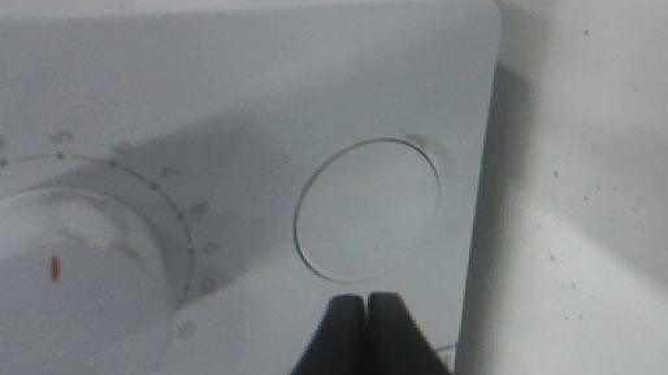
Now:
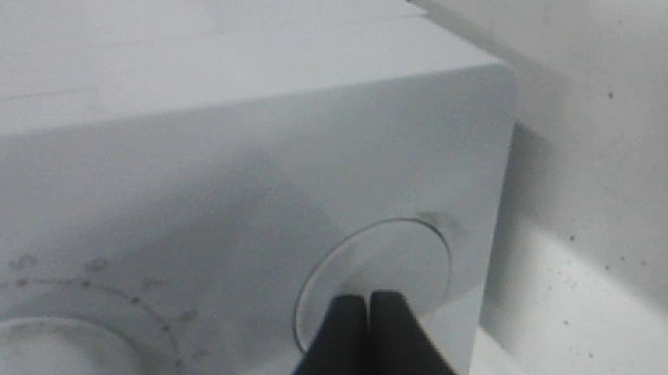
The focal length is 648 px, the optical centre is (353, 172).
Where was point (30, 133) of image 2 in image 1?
[71, 22]
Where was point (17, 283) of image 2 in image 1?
[56, 155]
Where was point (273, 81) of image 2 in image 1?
[276, 1]
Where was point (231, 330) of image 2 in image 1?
[238, 227]
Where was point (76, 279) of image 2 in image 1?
[104, 158]
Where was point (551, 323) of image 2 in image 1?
[540, 259]
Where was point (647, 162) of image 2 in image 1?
[617, 91]
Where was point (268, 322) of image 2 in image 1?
[271, 224]
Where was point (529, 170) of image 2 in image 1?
[519, 116]
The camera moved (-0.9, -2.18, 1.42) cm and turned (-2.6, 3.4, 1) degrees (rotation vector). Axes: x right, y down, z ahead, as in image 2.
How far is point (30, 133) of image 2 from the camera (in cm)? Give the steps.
In image 1: (71, 22)
Lens distortion: small
Without the rotation = (71, 22) rotated by (2.6, -3.4, -1) degrees = (17, -9)
Disparity in y = -9 - 133 = -142 px
Pixels from centre = -9 - 172 = -181 px
Depth = (focal length * move down - pixels from centre * move ahead) / disparity = (648 * (-2.18) - (-181) * 1.42) / (-142) = (-1412.64 - (-257.02)) / (-142) = -1155.62 / (-142) = 8.1 cm
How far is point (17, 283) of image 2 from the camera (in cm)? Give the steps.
In image 1: (56, 155)
Lens distortion: small
Without the rotation = (56, 155) rotated by (2.6, -3.4, -1) degrees = (7, 130)
Disparity in y = 130 - 283 = -153 px
Pixels from centre = 130 - 172 = -42 px
Depth = (focal length * move down - pixels from centre * move ahead) / disparity = (648 * (-2.18) - (-42) * 1.42) / (-153) = (-1412.64 - (-59.64)) / (-153) = -1353 / (-153) = 8.8 cm
